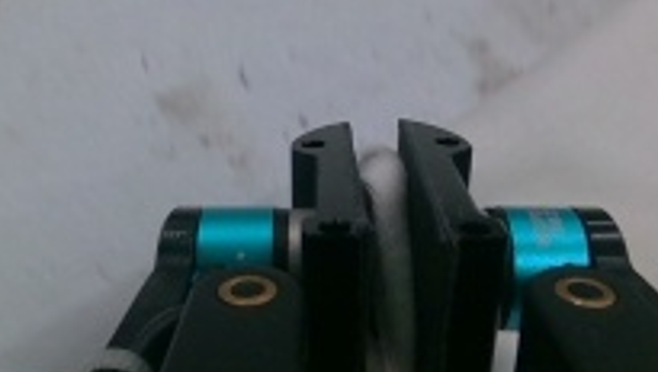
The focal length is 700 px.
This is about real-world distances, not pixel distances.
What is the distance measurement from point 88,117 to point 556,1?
0.129 meters

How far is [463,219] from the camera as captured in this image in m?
0.084

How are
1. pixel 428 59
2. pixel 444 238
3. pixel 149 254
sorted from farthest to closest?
pixel 428 59, pixel 149 254, pixel 444 238

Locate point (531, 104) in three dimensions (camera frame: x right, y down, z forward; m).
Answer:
(0.048, -0.019, 0.166)

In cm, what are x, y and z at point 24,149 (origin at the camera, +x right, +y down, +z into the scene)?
(-5.7, -0.7, 12.8)

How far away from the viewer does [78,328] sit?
4.41 inches

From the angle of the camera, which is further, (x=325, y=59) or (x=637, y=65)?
(x=637, y=65)

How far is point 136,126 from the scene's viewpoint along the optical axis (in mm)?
137

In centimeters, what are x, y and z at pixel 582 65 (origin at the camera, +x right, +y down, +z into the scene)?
(6.5, -3.1, 17.9)

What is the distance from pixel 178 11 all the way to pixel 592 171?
0.100 metres

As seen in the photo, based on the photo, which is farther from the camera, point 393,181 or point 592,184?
point 592,184

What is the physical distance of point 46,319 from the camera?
11.2 centimetres

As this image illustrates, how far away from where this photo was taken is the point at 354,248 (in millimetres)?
82

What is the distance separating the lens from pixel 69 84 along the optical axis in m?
0.138

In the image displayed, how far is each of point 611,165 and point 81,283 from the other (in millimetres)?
117

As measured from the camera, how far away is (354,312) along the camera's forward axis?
8.3cm

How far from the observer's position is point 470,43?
17.4 centimetres

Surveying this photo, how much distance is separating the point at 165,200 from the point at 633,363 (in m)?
0.089

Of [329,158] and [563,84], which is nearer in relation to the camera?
[329,158]

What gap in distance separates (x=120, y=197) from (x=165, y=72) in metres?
0.033

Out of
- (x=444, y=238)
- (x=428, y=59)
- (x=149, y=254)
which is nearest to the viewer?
(x=444, y=238)

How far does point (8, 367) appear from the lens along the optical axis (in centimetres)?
10.6

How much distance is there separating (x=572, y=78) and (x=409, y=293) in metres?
0.103
